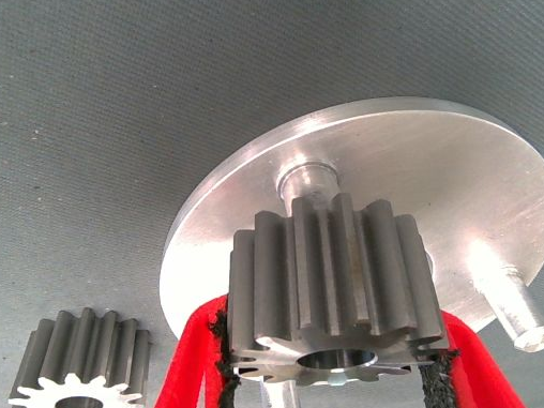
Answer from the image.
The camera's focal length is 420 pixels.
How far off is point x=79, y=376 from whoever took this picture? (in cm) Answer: Point x=79, y=376 is at a depth of 12.9 cm.
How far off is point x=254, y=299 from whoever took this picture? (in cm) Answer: Point x=254, y=299 is at a depth of 7.8 cm.
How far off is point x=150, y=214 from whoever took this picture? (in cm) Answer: Point x=150, y=214 is at a depth of 12.1 cm.
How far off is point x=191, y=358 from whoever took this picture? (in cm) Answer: Point x=191, y=358 is at a depth of 7.4 cm.
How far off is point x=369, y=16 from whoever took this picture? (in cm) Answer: Point x=369, y=16 is at a depth of 9.3 cm.
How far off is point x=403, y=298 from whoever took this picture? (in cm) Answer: Point x=403, y=298 is at a depth of 7.2 cm.
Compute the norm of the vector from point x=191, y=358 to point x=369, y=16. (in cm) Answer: Point x=369, y=16 lies at a distance from point x=191, y=358 of about 8.0 cm.
